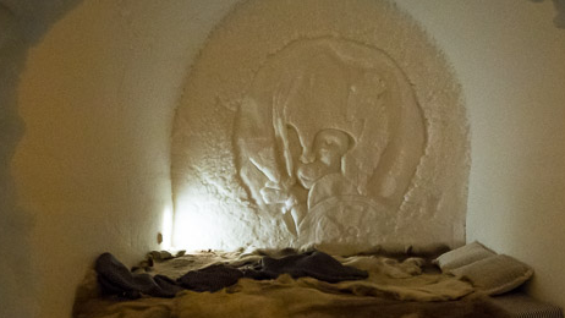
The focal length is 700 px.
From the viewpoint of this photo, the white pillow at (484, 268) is 3.1 m away.
